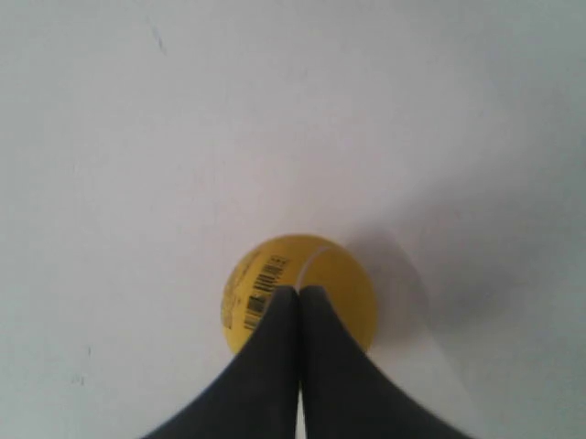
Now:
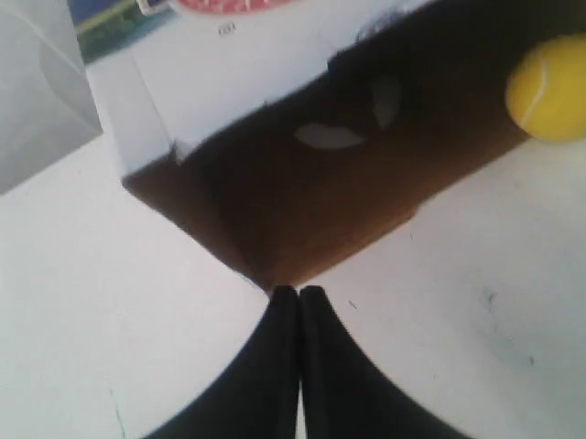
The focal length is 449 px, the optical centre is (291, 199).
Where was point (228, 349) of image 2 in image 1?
out of view
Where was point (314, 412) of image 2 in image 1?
on the gripper
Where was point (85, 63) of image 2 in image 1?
out of view
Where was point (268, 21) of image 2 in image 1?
out of view
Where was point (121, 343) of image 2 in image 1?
out of view
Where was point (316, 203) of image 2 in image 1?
out of view
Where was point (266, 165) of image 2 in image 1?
out of view
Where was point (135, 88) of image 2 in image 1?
out of view
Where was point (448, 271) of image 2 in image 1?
out of view
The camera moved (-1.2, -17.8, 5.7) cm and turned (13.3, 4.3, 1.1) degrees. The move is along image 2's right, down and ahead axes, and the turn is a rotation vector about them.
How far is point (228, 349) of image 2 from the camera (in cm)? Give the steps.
Match in image 1: out of view, so can't triangulate
Depth ≈ 26.7 cm
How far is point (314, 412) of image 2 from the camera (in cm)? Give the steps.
Match in image 1: it moves with the camera, so can't triangulate
Depth ≈ 6.6 cm
